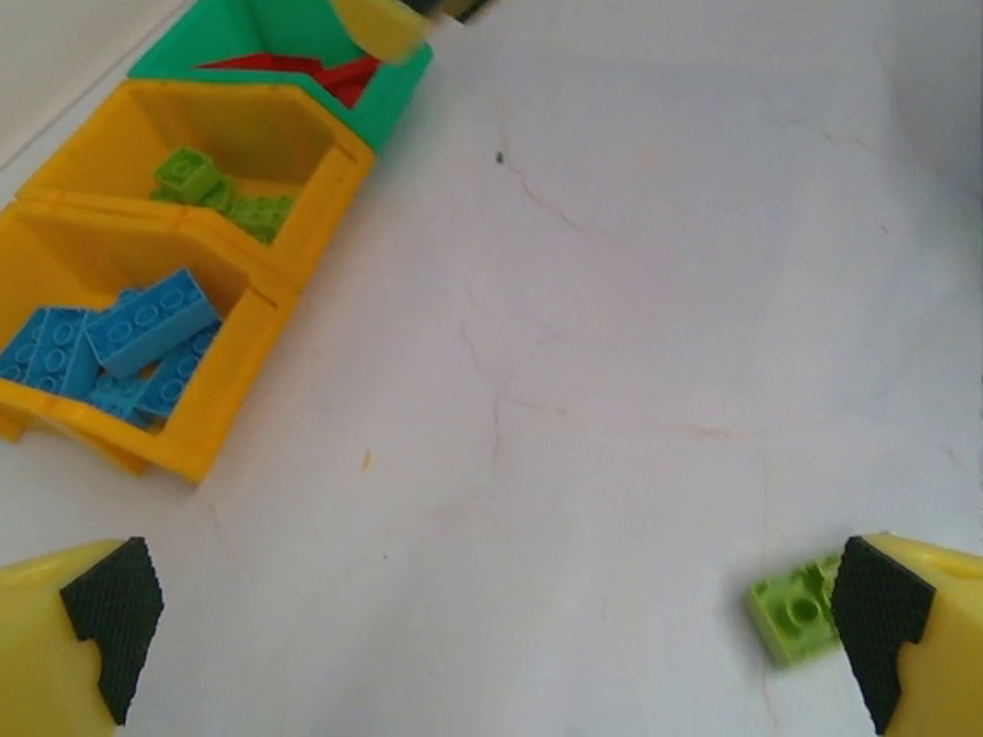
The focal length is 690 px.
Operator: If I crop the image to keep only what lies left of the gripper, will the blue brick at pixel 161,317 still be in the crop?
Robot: Yes.
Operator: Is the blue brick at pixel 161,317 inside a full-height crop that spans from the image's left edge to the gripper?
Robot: Yes.
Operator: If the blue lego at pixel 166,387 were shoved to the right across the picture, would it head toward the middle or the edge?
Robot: The middle.
